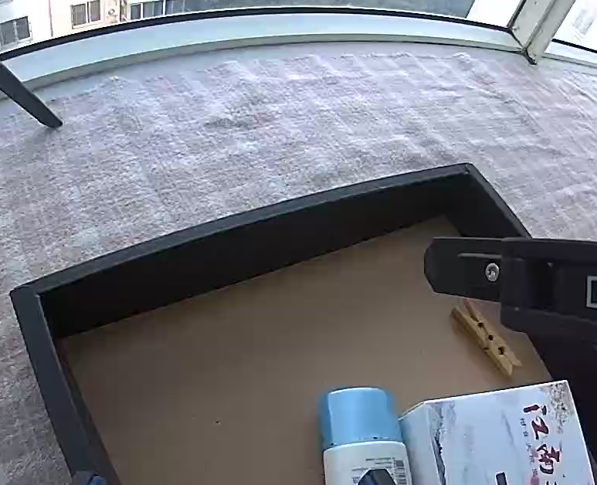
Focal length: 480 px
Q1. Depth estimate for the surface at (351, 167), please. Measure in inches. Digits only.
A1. 14.8

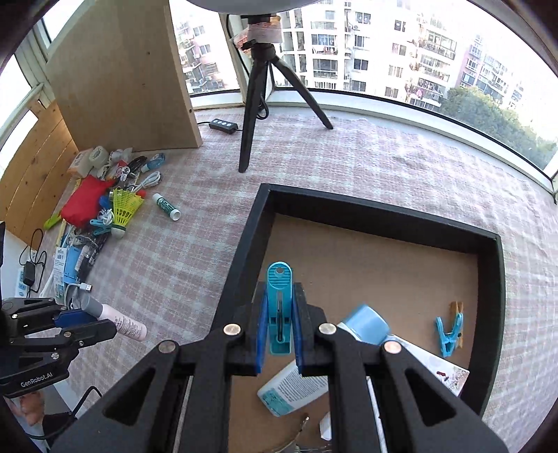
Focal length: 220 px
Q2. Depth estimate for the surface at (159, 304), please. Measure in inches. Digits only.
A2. 9.4

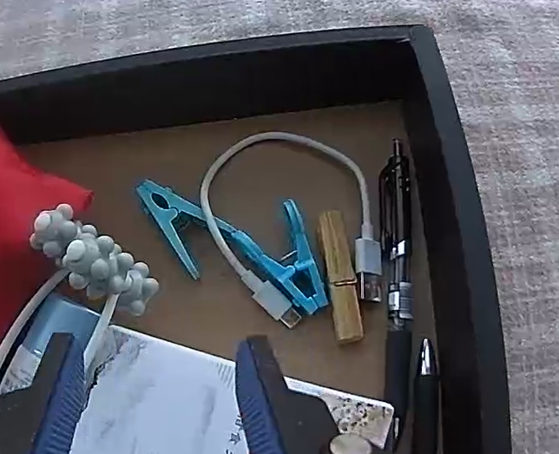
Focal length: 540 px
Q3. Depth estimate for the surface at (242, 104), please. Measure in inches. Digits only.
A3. 10.8

